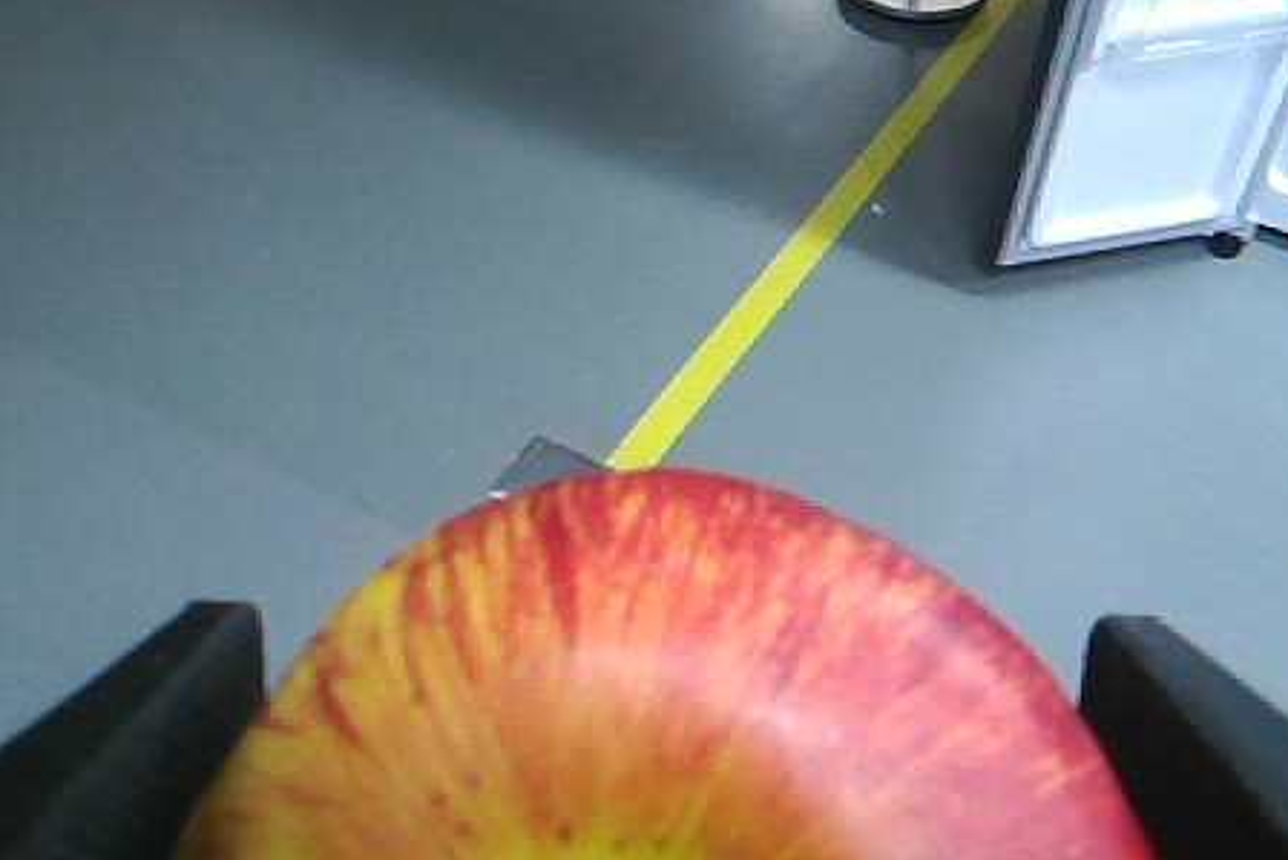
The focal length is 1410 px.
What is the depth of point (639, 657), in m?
0.094
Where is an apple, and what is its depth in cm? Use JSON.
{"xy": [656, 789], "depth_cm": 9.0}
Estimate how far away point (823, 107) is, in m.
2.243
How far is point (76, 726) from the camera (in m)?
0.093
